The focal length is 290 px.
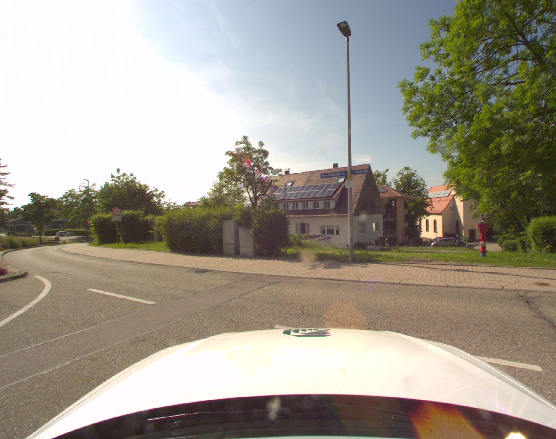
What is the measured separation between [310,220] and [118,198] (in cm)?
2270

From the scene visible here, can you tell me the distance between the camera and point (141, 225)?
1161 inches

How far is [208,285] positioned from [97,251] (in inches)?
719

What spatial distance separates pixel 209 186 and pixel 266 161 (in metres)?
15.5

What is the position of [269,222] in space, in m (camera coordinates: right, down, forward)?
(-0.28, 0.13, 11.70)

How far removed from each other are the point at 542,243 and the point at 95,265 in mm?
20426

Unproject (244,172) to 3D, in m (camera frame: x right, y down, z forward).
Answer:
(-1.41, -1.99, 12.72)

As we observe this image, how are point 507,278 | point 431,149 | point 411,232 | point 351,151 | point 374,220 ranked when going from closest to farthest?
point 507,278
point 351,151
point 431,149
point 374,220
point 411,232

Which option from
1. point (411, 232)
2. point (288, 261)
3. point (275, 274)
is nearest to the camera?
point (275, 274)

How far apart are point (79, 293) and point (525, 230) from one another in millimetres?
21662

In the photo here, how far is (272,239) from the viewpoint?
12.0 meters

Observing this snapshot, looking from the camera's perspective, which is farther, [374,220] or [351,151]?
[374,220]

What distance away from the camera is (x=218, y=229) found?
528 inches

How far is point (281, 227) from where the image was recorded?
1216 cm

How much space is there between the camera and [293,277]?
306 inches

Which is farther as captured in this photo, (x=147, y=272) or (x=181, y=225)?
(x=181, y=225)

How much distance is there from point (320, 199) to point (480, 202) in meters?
27.9

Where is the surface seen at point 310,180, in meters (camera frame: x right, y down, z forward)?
(4.74, -5.46, 41.11)

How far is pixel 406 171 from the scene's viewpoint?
75.5 m

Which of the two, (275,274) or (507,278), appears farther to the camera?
(275,274)

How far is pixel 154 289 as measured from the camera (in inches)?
285

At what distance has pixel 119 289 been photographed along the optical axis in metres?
7.38

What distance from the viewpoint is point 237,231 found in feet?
42.2
